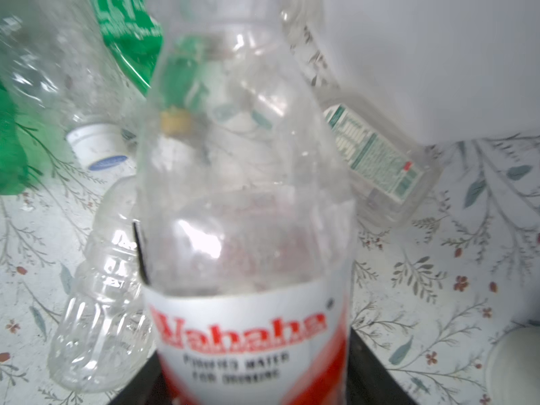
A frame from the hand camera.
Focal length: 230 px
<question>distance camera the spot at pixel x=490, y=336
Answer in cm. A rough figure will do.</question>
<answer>25 centimetres</answer>
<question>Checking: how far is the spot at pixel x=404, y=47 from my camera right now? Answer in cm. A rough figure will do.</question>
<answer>13 centimetres</answer>
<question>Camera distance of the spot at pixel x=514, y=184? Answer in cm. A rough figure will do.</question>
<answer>24 centimetres</answer>
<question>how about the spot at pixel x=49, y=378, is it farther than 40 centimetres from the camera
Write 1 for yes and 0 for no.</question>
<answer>0</answer>
